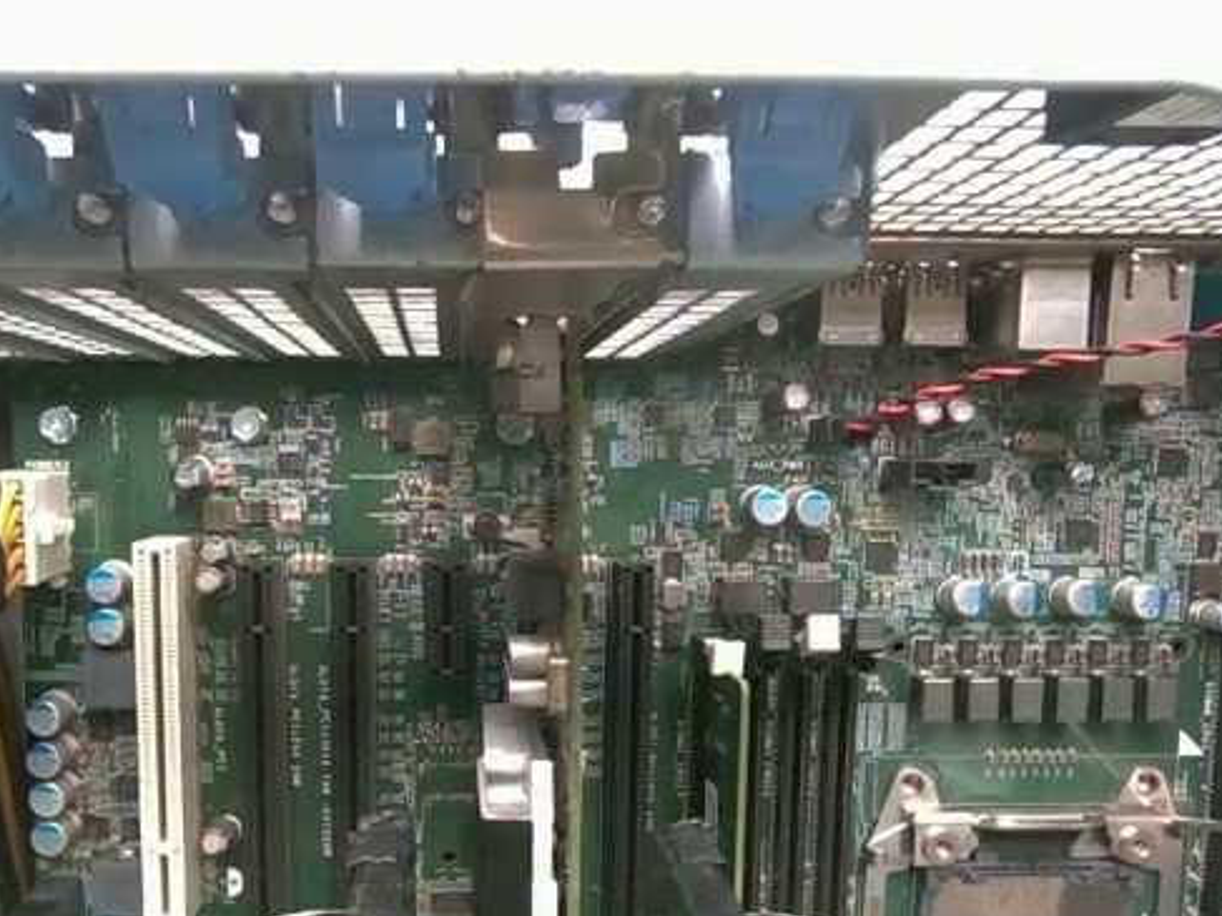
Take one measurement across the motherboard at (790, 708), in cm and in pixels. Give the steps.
Real size ~ 27.4 cm
Edges: (33, 756), (1218, 682)
Apparent size = sqrt((1218 - 33)**2 + (756 - 682)**2) = 1187 px
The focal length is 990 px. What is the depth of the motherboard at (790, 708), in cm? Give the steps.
Depth = focal length * real size / apparent size = 990 * 27.4 / 1187 = 22.9 cm
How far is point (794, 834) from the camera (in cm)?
22.8
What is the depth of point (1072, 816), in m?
0.229
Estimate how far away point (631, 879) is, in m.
0.226
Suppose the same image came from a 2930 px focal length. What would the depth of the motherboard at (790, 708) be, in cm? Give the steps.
Depth = focal length * real size / apparent size = 2930 * 27.4 / 1187 = 67.6 cm
